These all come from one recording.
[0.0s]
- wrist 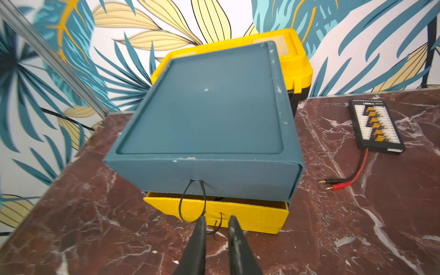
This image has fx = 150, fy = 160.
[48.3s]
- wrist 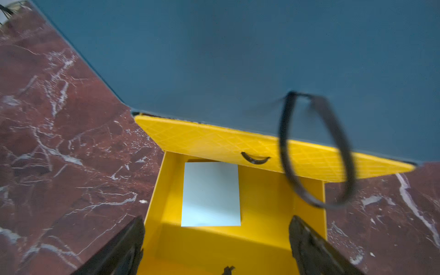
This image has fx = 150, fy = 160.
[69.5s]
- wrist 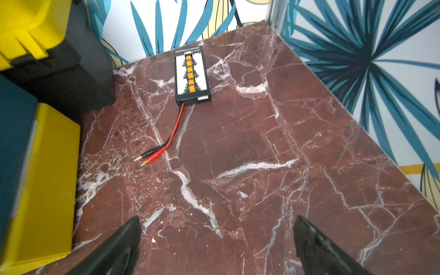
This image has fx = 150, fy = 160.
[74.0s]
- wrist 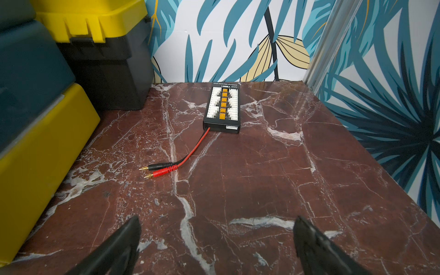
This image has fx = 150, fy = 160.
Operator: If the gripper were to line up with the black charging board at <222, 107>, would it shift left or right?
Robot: Right.
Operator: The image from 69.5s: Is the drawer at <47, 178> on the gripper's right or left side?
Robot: Left.
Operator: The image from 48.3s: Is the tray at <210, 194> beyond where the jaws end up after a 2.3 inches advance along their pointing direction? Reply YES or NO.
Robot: YES.
